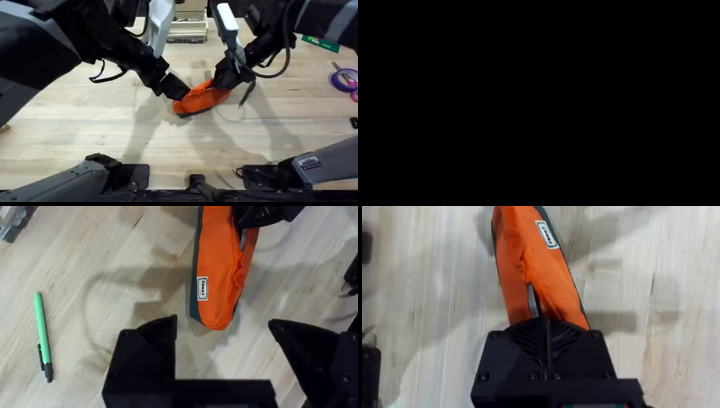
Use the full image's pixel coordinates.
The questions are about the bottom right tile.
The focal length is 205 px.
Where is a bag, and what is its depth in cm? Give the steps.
Position in the image: (529, 268)
Edges: (499, 278), (566, 261)
Size in pixels = √((566 − 499)² + (278 − 261)²) = 69 px
Real size ≈ 7.4 cm
Depth = focal length × real size / size in pixels = 205 × 7.4 / 69 = 22.0 cm
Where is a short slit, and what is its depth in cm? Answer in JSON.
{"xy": [529, 298], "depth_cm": 19.7}
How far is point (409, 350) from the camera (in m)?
0.307
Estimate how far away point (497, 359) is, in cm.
14.3
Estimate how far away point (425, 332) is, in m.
0.304
